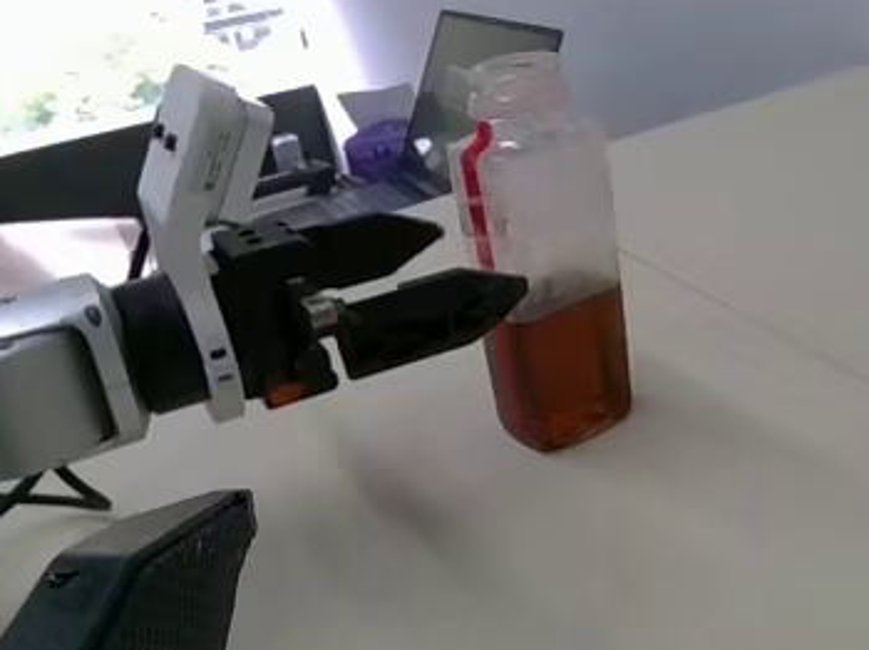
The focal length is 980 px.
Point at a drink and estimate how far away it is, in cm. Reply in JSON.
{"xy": [559, 365], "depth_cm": 40.0}
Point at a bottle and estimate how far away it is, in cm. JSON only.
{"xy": [532, 179], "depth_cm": 35.8}
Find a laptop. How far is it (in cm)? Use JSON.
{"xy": [465, 38], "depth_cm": 91.6}
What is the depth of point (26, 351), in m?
0.297
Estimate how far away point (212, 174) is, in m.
0.304
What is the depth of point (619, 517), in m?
0.371
